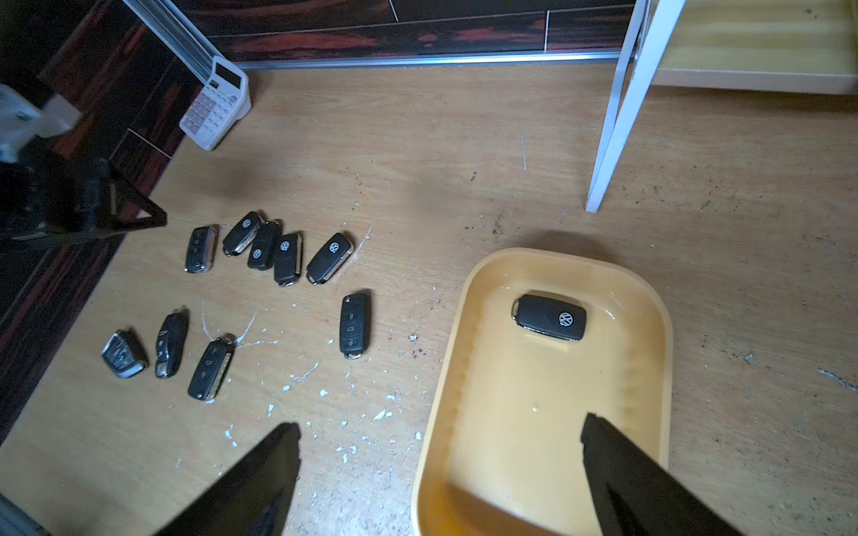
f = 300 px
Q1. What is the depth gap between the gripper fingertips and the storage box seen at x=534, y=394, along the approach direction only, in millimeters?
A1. The storage box seen at x=534, y=394 is 146 millimeters ahead.

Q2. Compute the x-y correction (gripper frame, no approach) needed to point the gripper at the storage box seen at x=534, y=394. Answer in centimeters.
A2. In gripper coordinates, pointing the fingers straight at the storage box seen at x=534, y=394 calls for a shift of 9.5 centimeters to the right and 14.6 centimeters down.

